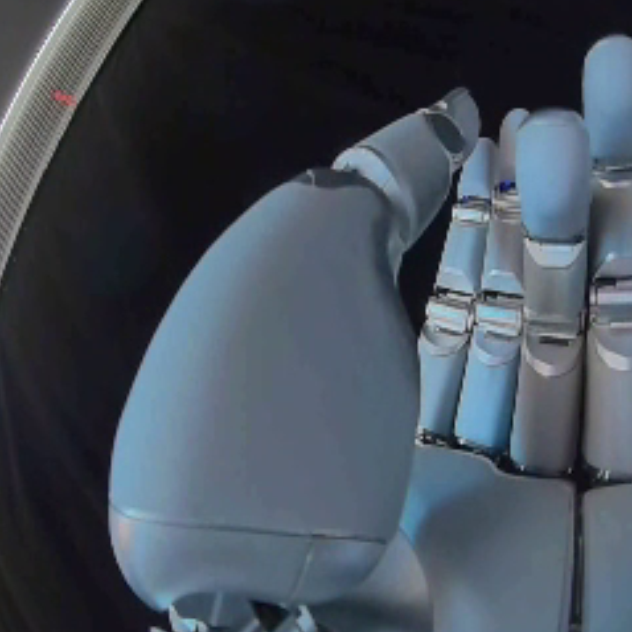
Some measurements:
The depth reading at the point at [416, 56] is 74 centimetres.
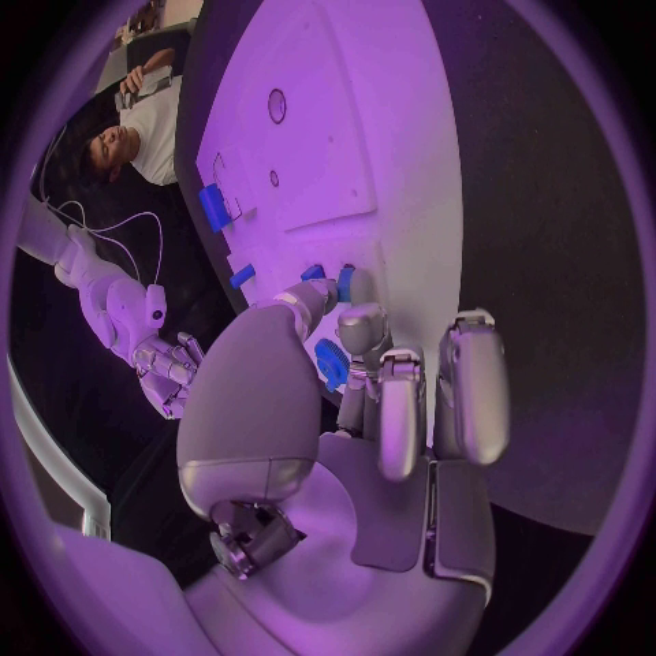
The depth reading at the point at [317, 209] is 13 centimetres.
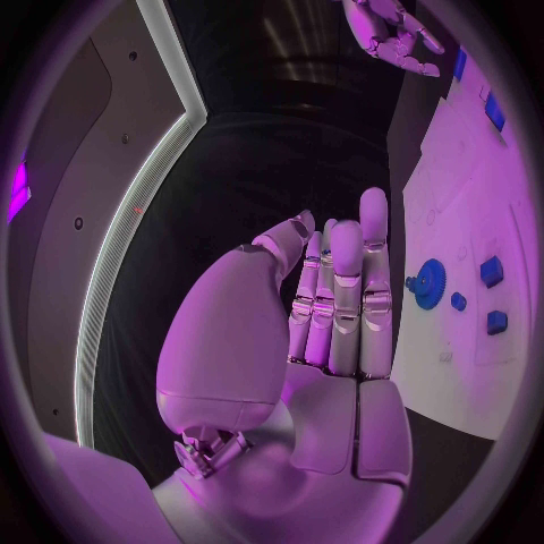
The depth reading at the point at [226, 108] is 128 centimetres.
